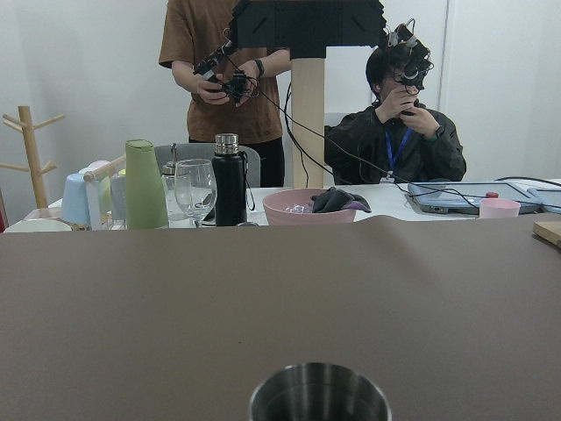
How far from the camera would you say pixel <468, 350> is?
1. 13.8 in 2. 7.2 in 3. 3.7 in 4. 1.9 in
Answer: 1.
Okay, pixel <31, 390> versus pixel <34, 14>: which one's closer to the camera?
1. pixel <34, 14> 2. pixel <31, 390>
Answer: 2.
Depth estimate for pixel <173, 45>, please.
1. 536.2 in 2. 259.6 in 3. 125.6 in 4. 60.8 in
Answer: 4.
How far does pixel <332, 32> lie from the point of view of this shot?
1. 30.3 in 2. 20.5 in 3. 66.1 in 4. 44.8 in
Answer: 4.
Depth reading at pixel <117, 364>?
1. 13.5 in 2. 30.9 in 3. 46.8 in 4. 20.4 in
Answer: 1.
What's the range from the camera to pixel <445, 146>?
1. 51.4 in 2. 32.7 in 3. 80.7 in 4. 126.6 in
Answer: 1.
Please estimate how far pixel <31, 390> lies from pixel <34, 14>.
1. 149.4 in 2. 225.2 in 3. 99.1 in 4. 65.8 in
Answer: 3.
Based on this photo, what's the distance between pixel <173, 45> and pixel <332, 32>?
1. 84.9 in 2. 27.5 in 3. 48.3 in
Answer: 2.
